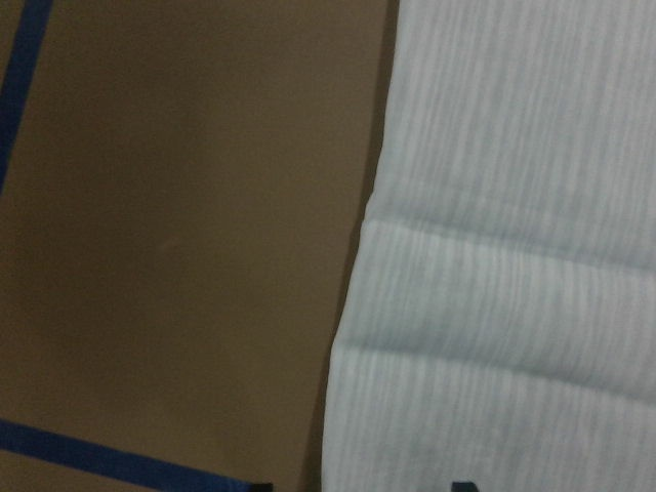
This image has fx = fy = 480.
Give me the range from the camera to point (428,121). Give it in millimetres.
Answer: 162 mm
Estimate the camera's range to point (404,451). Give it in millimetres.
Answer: 159 mm
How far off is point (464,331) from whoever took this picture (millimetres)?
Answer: 158 mm
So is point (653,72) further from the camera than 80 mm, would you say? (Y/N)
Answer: Y
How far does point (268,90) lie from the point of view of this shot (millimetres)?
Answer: 164 mm
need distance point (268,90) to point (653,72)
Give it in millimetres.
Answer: 132 mm
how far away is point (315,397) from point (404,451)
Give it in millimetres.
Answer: 35 mm
